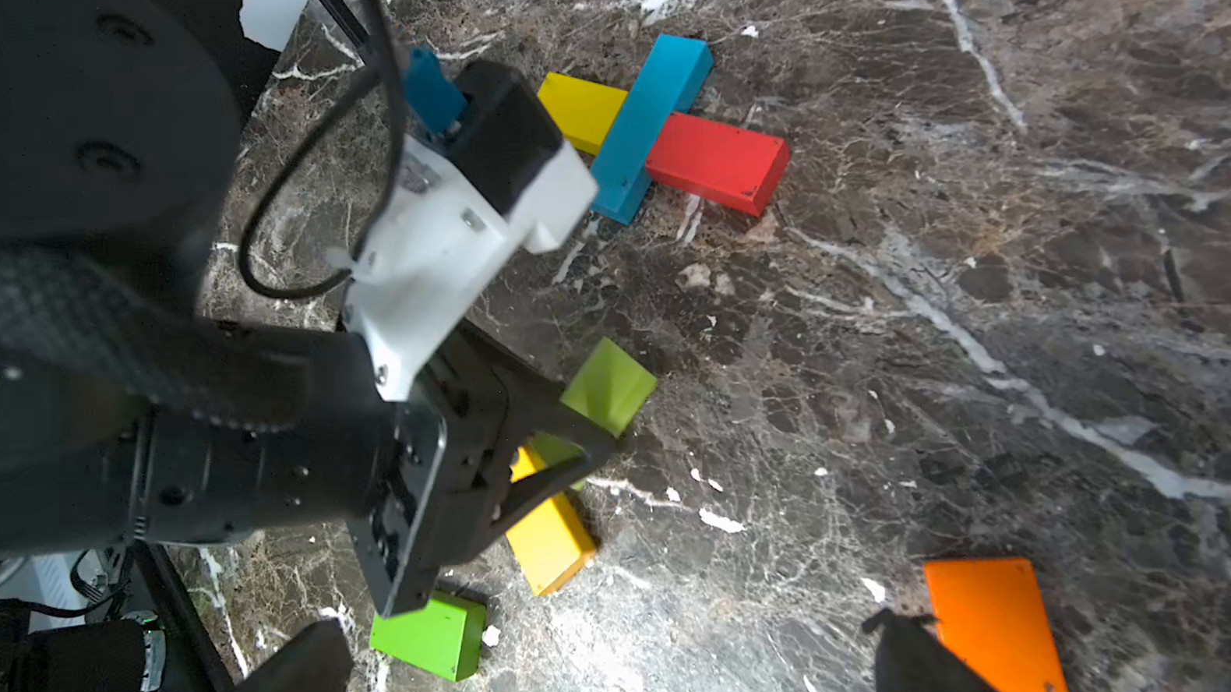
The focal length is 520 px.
How wide must the gripper open to fit around the red block at (724, 164)?
A. 18 mm
B. 33 mm
B
which one is more distant the orange block at (984, 592) or the long yellow block at (584, 105)
A. the orange block
B. the long yellow block
B
Compute the real length of the red block at (724, 164).
A. 258 mm
B. 530 mm
C. 61 mm
D. 126 mm
C
The red block at (724, 164) is how far from the camera?
A. 48 mm
B. 139 mm
C. 82 mm
D. 237 mm
D
How far are the orange block at (984, 592) and the long yellow block at (584, 105) from each other?
A. 261 mm
B. 440 mm
A
Tell me the distance from the viewpoint to the green block at (433, 637).
A. 125 mm
B. 250 mm
B
